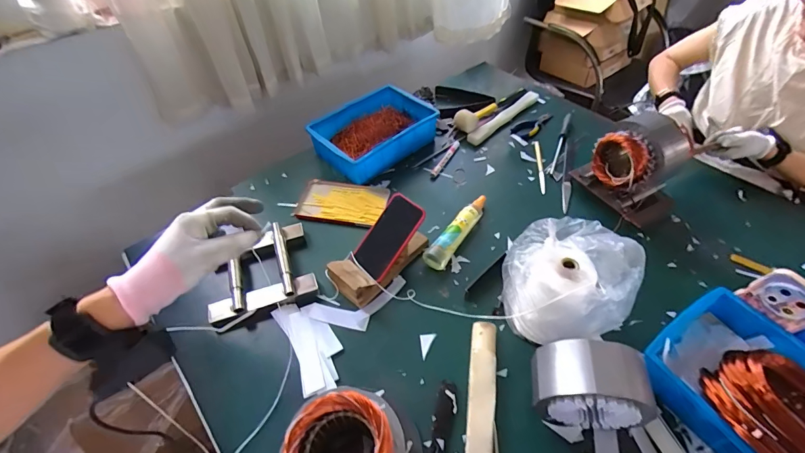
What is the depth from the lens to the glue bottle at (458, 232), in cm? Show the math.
Opposite edges: (486, 198), (428, 265)
Real size across the view ≈ 18.8 cm
Size in the image = √((486 - 428)² + (265 - 198)²) = 89 px
Focal length ≈ 390 px
Depth = focal length · real size / size in the image = 390 · 18.8 / 89 = 82.4 cm
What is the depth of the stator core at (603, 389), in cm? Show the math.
Opposite edges: (532, 385), (651, 385)
Real size across the view ≈ 16.8 cm
Size in the image = 651 - 532 = 119 px
Depth = focal length · real size / size in the image = 390 · 16.8 / 119 = 55.1 cm
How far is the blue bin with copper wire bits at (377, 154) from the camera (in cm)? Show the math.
Opposite edges: (324, 161), (431, 104)
Real size across the view ≈ 31.0 cm
Size in the image = √((431 - 324)² + (161 - 104)²) = 121 px
Depth = focal length · real size / size in the image = 390 · 31.0 / 121 = 99.9 cm
